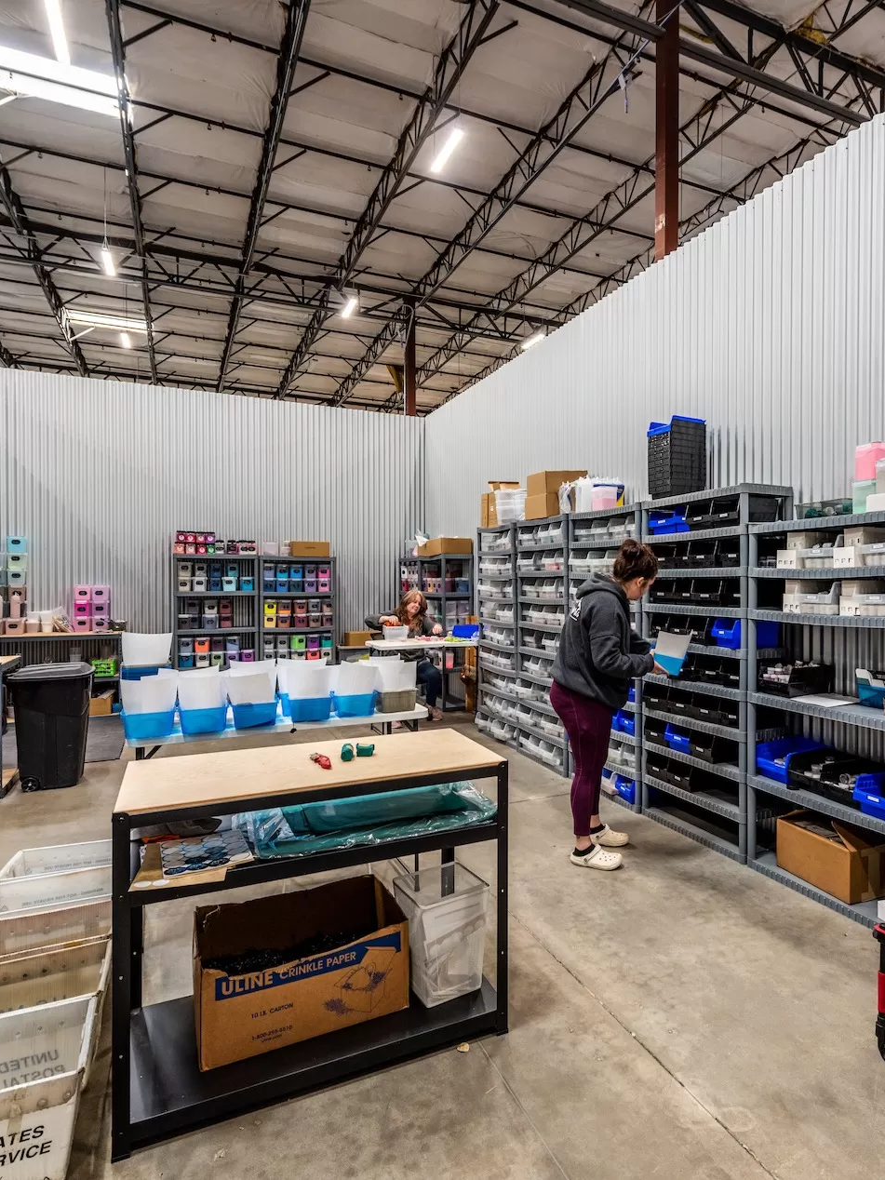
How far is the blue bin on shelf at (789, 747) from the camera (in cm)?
389.3
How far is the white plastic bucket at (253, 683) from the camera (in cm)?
447.3
